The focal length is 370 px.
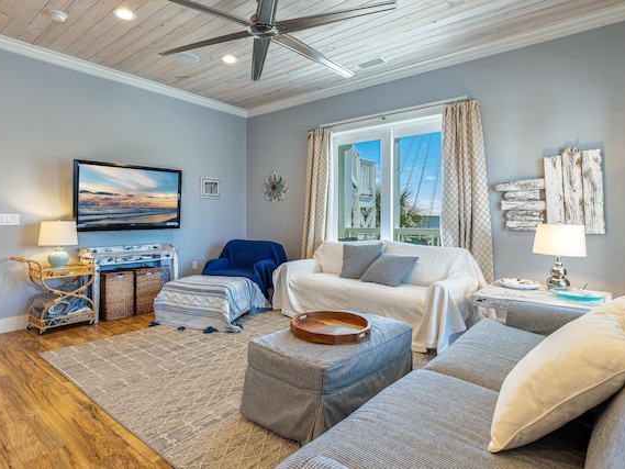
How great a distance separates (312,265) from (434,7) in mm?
2803

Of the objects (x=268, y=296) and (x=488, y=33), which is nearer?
(x=488, y=33)

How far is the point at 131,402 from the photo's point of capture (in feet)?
7.31

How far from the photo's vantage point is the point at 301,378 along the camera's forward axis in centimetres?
179

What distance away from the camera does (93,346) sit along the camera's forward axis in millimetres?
3175

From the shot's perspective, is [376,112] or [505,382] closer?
[505,382]

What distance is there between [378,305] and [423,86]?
244 cm

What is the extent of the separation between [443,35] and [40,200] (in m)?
4.27

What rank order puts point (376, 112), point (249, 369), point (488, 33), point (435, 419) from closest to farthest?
point (435, 419) → point (249, 369) → point (488, 33) → point (376, 112)

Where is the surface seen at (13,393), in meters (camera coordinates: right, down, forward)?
(-1.91, 1.02, 2.32)

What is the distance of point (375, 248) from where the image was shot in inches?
157

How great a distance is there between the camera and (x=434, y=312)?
3.02m

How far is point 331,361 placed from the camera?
1.78 metres

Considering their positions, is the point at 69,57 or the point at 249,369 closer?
the point at 249,369

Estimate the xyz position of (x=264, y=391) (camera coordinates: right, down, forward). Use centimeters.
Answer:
(-26, 84, 196)

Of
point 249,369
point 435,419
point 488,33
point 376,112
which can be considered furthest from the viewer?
point 376,112

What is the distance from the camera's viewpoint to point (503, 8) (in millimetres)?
2929

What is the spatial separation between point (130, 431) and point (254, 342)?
0.79m

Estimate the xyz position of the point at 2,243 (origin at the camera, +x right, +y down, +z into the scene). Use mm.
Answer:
(-3018, 86, 3537)

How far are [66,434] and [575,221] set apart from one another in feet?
12.8

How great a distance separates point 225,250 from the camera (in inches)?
206

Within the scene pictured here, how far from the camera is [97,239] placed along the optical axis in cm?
419

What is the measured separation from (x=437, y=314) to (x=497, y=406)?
1936 millimetres
